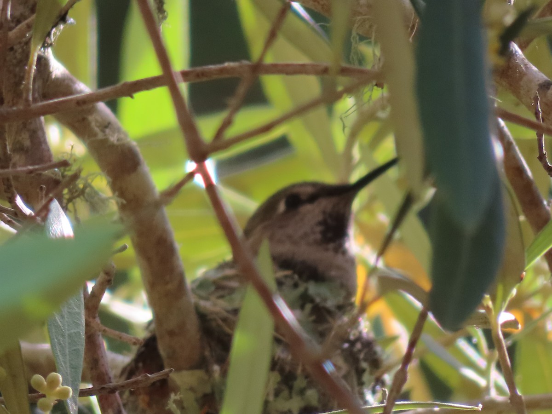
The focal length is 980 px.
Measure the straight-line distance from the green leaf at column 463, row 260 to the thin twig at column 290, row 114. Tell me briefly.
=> Best guess: 3.5 centimeters.
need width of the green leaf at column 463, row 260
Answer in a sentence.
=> My estimate is 1.0 centimeters.
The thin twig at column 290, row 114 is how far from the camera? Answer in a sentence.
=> I'd estimate 15.3 centimeters.
